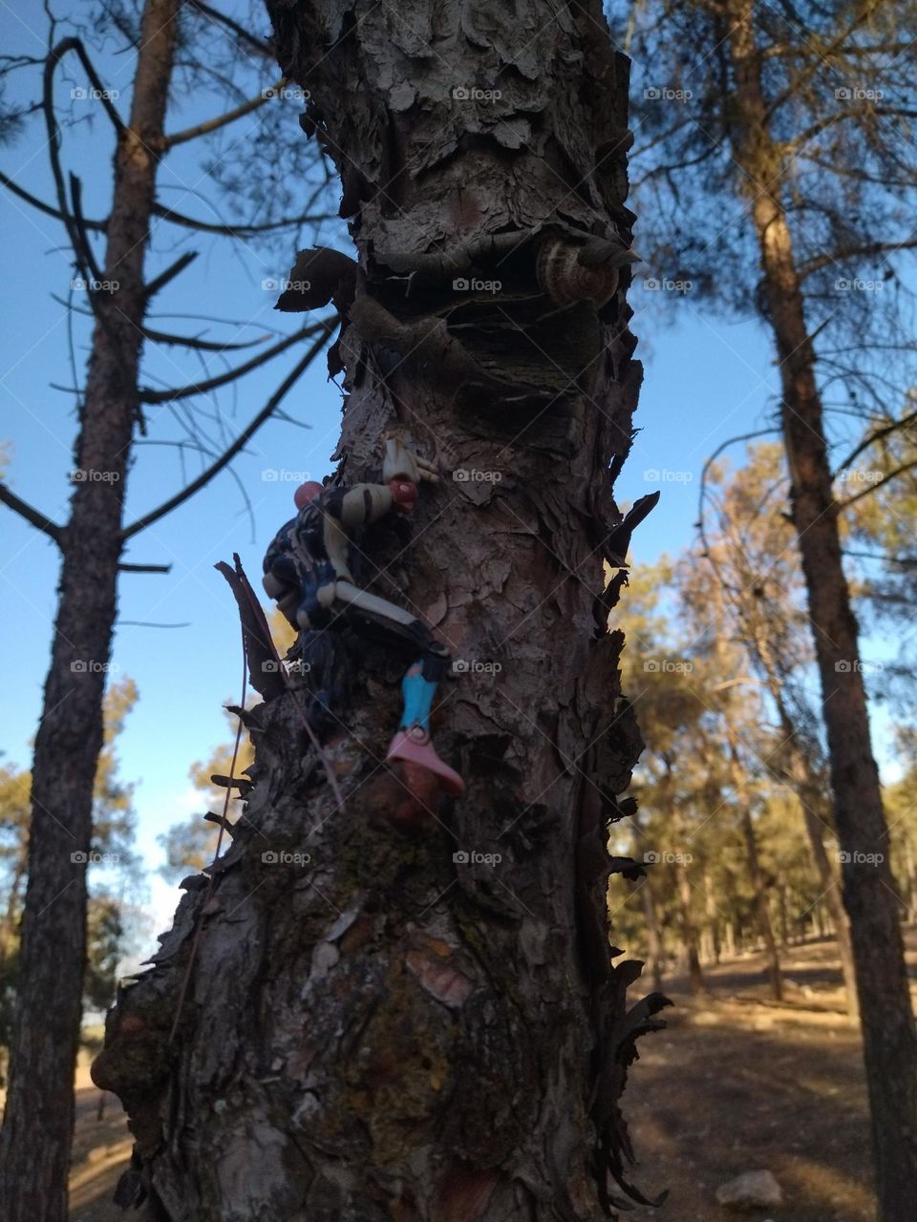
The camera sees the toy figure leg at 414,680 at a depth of 50 centimeters.
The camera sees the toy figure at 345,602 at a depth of 53 centimeters.
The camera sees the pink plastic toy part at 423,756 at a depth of 48 centimeters.
